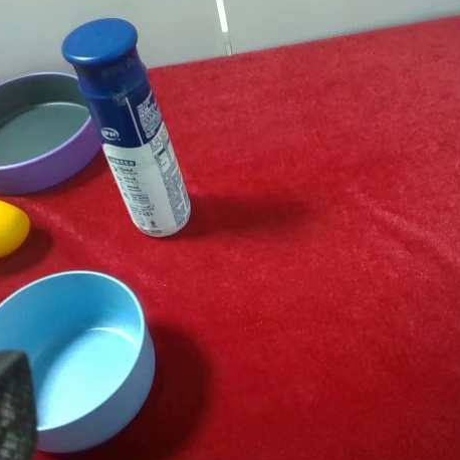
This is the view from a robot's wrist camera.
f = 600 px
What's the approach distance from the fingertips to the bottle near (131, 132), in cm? Around 31.7 cm to go.
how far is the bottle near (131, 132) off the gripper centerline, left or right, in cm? Roughly 8.2 cm to the left for the bottle near (131, 132).
